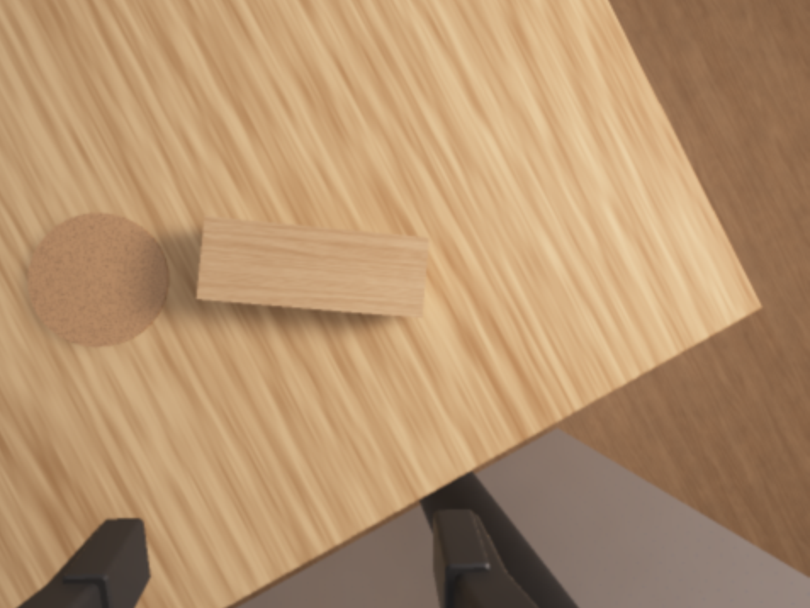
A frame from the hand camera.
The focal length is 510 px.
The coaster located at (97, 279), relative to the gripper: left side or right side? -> left
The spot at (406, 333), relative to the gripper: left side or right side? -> right
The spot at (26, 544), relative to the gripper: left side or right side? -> left
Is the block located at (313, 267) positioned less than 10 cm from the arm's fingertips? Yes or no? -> no
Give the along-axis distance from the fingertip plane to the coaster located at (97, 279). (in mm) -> 257 mm
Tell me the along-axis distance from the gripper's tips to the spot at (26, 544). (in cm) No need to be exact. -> 21 cm
